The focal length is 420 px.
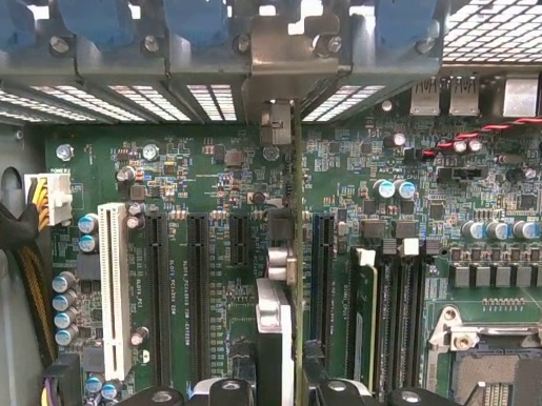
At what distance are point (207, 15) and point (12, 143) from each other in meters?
0.145

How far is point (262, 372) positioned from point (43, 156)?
0.521 feet

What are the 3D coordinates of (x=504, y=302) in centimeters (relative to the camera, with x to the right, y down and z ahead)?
(12.0, 5.1, 21.6)

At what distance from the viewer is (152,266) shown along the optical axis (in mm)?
200

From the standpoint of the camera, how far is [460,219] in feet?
0.694

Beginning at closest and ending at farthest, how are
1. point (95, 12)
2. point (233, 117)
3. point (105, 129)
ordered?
point (95, 12) → point (233, 117) → point (105, 129)

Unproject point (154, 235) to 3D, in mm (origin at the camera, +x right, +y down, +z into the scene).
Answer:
(-56, 16, 197)

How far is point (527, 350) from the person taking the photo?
217 millimetres

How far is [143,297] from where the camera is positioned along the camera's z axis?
0.205 metres

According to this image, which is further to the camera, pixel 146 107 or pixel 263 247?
pixel 263 247

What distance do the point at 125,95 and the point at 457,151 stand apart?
5.98 inches

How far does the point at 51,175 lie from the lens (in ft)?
0.592

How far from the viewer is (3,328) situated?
173 mm

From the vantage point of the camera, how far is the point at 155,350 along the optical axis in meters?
0.206

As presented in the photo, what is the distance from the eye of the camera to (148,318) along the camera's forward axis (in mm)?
206

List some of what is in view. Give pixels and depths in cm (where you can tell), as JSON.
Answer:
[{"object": "green motherboard", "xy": [202, 169], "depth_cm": 20.2}, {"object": "gpu", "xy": [278, 312]}, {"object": "CPU socket", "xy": [492, 370], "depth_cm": 21.7}]

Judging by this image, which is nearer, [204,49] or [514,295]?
[204,49]

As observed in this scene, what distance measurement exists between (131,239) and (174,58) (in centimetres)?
13.0
